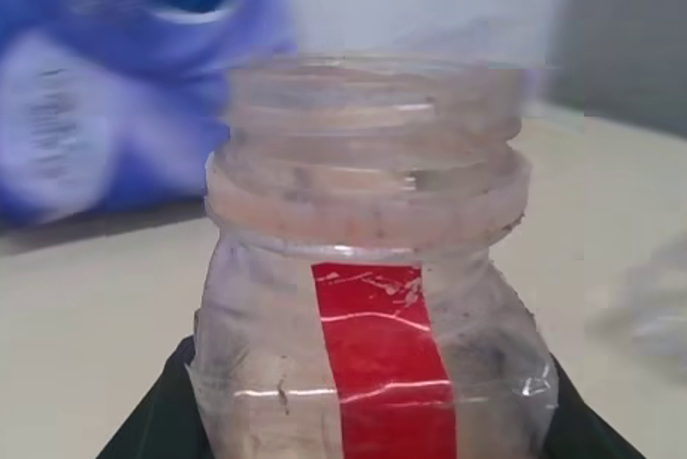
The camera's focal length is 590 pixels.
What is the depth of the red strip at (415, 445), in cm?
5.8
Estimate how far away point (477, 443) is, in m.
0.061
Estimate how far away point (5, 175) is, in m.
0.370
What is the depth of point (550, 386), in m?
0.066
